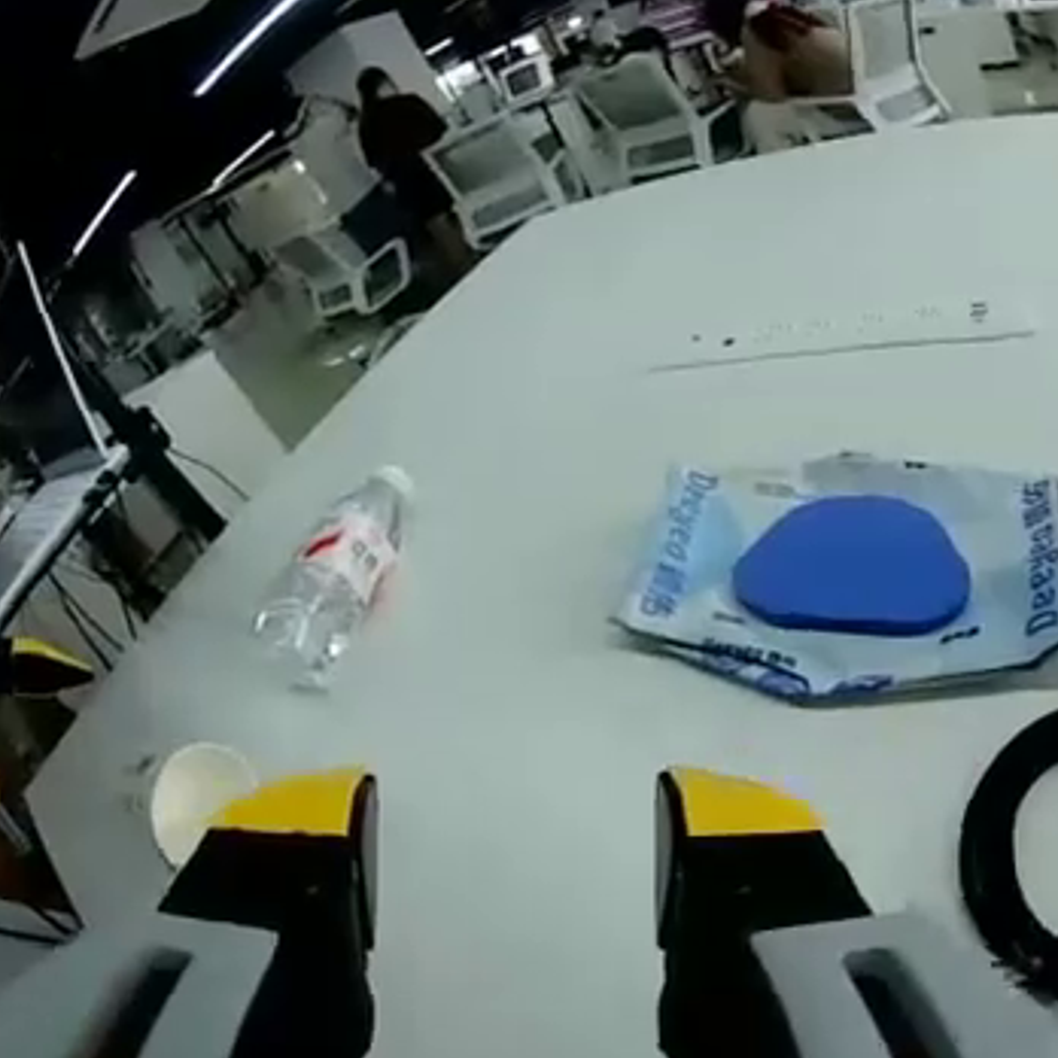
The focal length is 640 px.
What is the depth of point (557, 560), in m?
0.375
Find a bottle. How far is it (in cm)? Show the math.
Position in the image: (317, 606)
Endpoints: (303, 546), (374, 592)
Apparent size = √((374 - 303)² + (592 - 546)²) = 85 px
True size ≈ 5.6 cm
Depth = focal length · true size / apparent size = 640 · 5.6 / 85 = 42.2 cm
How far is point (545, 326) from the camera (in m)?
0.668
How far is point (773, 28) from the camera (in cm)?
172.6
